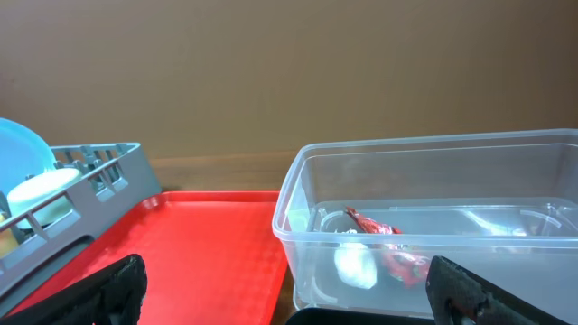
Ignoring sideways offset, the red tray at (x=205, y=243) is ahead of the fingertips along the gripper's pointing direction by 24.6 centimetres.
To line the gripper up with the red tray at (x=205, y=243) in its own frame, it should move 11.3 centimetres left and 19.8 centimetres down.
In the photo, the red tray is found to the left of the gripper.
